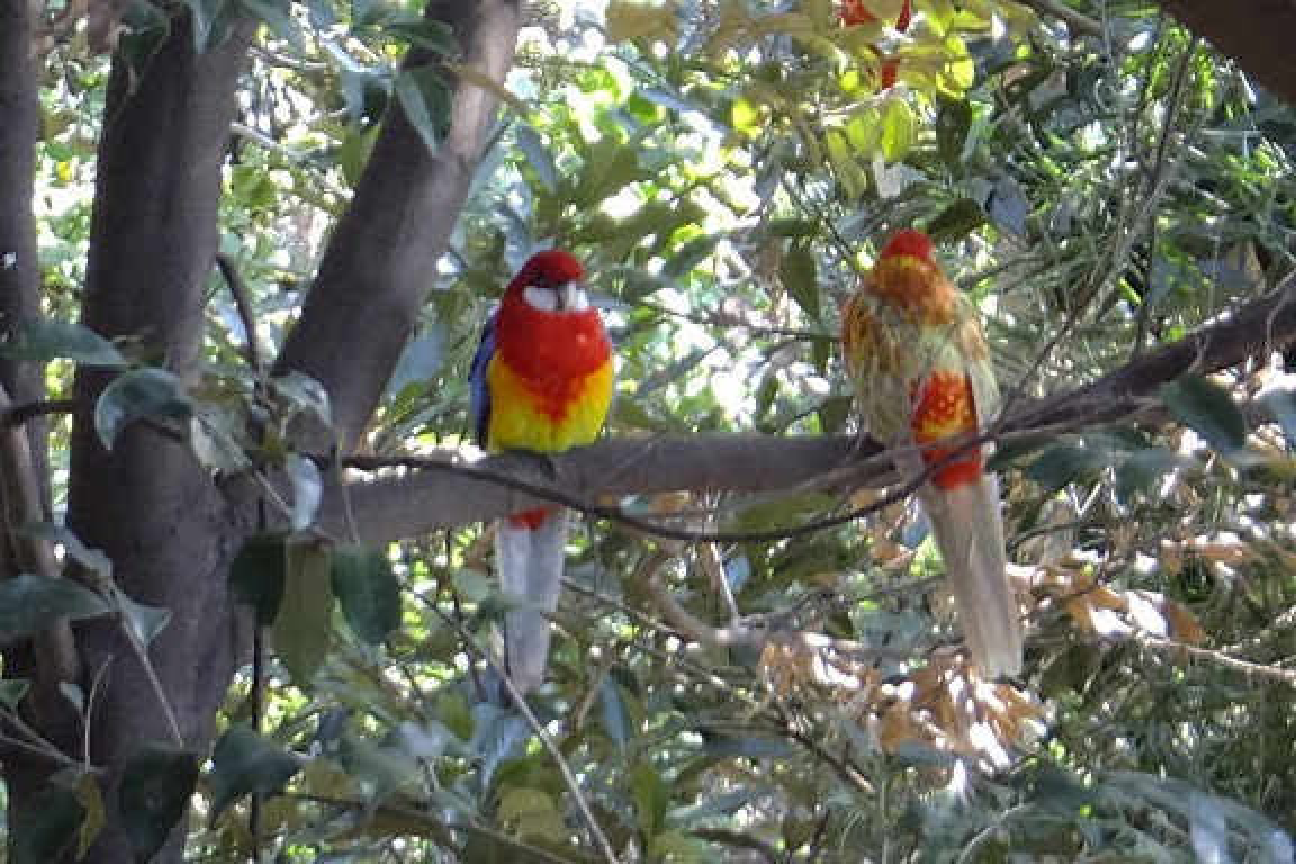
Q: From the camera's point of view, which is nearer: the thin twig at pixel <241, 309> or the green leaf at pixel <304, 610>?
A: the green leaf
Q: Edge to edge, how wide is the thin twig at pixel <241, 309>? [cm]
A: 0.8 centimetres
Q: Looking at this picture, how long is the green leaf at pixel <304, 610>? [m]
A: 0.079 metres
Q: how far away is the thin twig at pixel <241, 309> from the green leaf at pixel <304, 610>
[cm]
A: 29.7 centimetres
